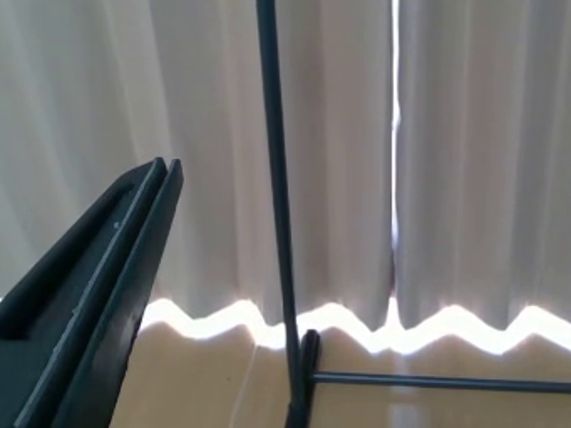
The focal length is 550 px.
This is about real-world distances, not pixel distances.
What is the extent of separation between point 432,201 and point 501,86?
0.790 feet

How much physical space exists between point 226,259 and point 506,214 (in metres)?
0.563

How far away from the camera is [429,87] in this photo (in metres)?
0.866

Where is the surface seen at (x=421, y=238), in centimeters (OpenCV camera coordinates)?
(25.6, 4.4, 101.4)

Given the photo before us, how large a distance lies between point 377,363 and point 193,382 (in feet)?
1.177

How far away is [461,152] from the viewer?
92.5 centimetres

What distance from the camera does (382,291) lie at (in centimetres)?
108.4

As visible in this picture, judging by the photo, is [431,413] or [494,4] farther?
[431,413]

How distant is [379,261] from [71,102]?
0.638 meters

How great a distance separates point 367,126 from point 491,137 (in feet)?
0.693

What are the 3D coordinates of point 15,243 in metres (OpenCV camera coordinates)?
(-0.584, 0.061, 1.240)

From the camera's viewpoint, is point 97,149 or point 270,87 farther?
point 97,149

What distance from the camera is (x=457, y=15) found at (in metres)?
0.809

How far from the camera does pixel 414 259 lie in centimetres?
103.7

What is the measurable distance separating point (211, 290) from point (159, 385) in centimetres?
21.6

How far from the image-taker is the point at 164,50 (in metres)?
0.911

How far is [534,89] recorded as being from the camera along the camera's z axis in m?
0.828

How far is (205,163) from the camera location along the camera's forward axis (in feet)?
3.366

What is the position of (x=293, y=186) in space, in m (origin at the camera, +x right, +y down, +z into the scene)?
(0.016, -0.054, 1.020)

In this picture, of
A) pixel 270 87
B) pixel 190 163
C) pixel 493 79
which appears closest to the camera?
pixel 270 87

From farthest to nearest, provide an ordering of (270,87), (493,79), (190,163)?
1. (190,163)
2. (493,79)
3. (270,87)

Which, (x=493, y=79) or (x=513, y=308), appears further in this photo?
(x=513, y=308)

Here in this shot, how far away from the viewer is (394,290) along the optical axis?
3.610 feet
